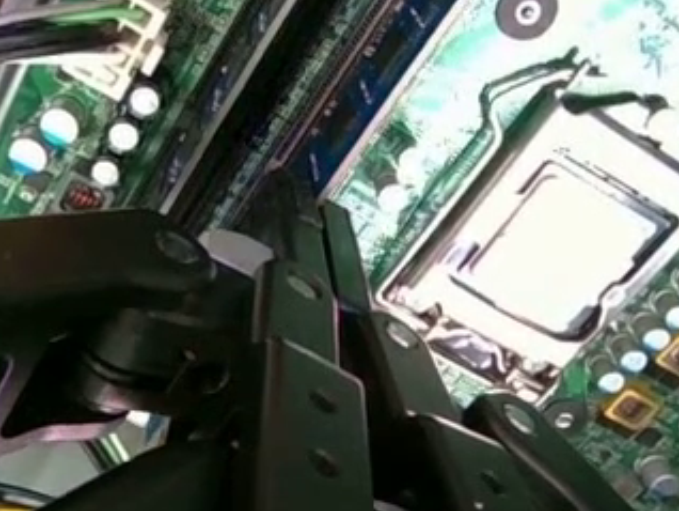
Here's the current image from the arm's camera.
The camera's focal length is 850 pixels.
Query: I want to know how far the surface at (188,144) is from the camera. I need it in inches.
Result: Around 6.4 in.
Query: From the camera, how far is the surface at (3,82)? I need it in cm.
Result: It's 17.9 cm away.
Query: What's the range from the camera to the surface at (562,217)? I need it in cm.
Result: 19.1 cm from the camera.
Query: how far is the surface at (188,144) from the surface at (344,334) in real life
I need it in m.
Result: That's roughly 0.057 m.
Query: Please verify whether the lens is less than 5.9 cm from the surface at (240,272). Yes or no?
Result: No
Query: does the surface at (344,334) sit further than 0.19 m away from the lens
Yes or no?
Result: No
